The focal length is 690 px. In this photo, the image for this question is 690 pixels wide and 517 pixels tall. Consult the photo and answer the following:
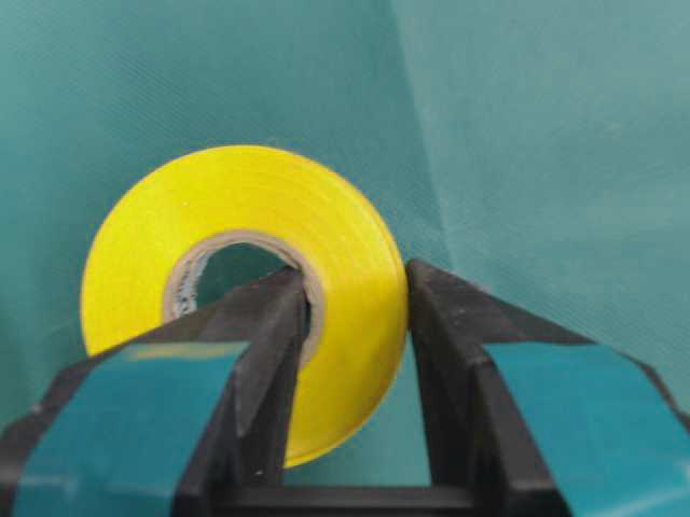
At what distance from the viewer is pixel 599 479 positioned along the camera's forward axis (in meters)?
0.087

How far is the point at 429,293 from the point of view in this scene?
0.445ft

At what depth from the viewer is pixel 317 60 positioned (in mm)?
194

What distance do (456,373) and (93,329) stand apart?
0.079m

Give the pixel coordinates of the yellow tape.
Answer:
(249,215)

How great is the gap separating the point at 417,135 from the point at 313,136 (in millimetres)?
29

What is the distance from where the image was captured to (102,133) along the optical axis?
7.84 inches

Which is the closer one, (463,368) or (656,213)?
(463,368)

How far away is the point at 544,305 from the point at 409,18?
0.088m

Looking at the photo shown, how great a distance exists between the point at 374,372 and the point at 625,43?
0.385 ft

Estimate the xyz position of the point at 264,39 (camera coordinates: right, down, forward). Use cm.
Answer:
(-2.0, -6.1, 19.5)

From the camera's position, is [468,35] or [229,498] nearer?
[229,498]

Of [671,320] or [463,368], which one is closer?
[463,368]

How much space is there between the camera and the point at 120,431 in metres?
0.089

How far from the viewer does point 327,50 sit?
19.3cm

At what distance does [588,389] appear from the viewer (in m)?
0.091

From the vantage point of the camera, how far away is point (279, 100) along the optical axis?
19.5cm

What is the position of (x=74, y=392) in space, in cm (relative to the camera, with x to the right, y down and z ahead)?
(-3.4, 1.8, 9.1)
